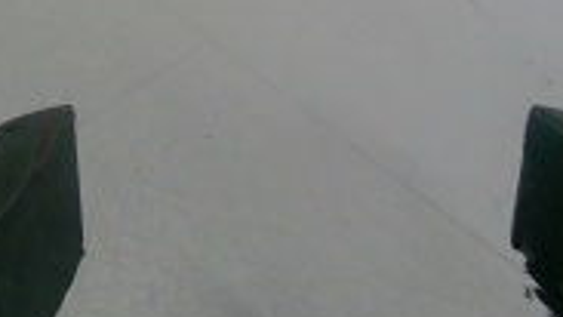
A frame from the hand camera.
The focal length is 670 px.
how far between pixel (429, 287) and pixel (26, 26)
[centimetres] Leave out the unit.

12.9

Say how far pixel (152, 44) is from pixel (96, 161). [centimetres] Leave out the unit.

4.5

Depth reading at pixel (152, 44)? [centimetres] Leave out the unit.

19.0

